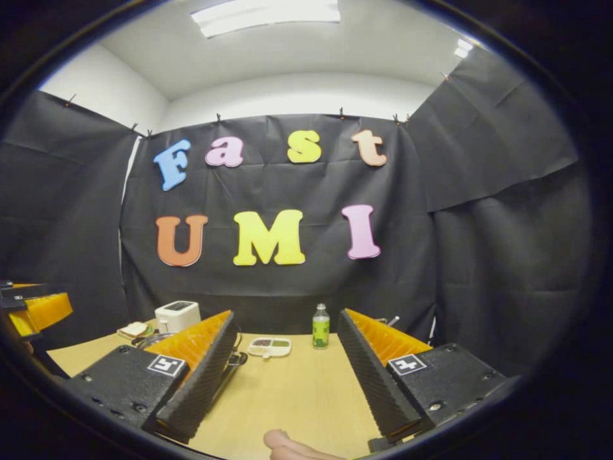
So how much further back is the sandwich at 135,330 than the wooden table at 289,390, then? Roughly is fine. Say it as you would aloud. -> thirteen centimetres
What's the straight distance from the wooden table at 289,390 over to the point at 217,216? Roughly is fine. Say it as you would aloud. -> ninety-six centimetres
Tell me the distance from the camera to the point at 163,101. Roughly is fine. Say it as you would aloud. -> one hundred fifty centimetres
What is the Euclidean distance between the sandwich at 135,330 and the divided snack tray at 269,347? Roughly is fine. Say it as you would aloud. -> fifty-eight centimetres
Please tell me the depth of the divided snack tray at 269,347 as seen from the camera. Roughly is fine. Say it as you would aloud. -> sixty-four centimetres
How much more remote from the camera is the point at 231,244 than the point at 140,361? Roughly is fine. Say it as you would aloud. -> ninety-five centimetres
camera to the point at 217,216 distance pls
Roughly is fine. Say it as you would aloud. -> one hundred two centimetres
